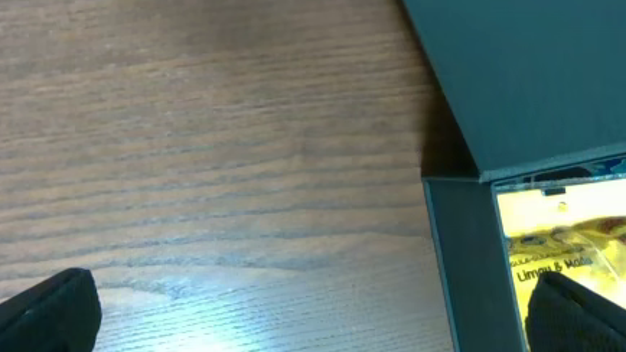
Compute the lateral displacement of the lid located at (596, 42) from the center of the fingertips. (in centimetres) right: 15.8
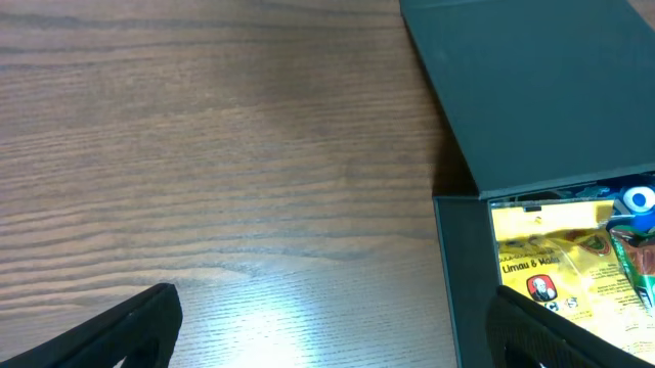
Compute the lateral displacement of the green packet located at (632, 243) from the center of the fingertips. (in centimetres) right: 20.6
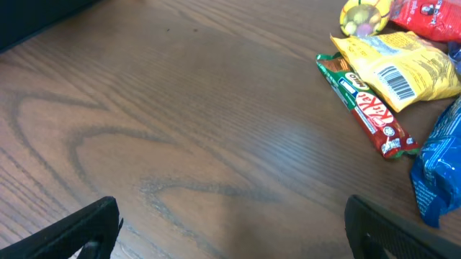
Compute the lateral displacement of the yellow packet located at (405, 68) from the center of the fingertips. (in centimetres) right: 17.1
